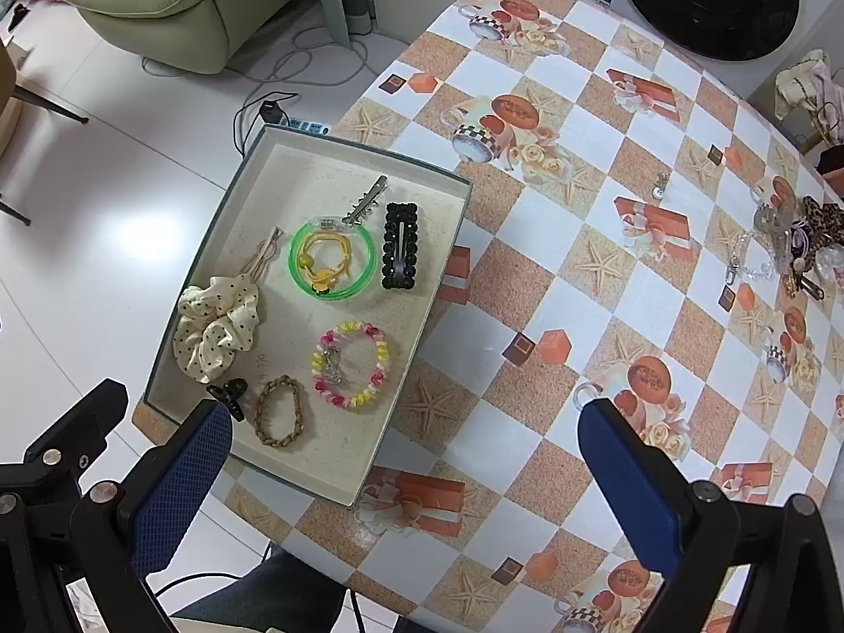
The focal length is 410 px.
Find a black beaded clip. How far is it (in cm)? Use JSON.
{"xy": [400, 246], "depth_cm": 35.4}
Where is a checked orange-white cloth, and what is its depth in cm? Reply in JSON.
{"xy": [583, 245], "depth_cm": 35.9}
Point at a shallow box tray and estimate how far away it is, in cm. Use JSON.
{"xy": [379, 430], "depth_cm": 32.8}
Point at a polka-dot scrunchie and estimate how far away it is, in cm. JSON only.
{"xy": [218, 325], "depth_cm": 31.2}
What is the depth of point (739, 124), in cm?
37.6
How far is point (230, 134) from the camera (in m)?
1.042
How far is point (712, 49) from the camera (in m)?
0.701
